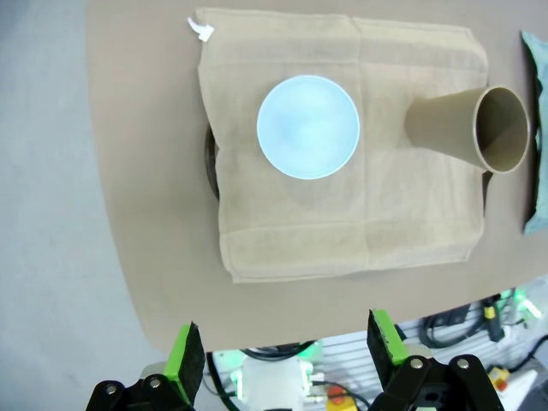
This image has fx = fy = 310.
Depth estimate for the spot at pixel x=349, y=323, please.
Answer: 47.4 centimeters.
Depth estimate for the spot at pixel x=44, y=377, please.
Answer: 153.2 centimeters.
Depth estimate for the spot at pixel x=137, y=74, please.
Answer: 34.9 centimeters.
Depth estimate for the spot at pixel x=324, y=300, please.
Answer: 45.7 centimeters.
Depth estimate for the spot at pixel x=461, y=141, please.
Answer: 25.0 centimeters.
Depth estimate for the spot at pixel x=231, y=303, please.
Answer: 44.6 centimeters.
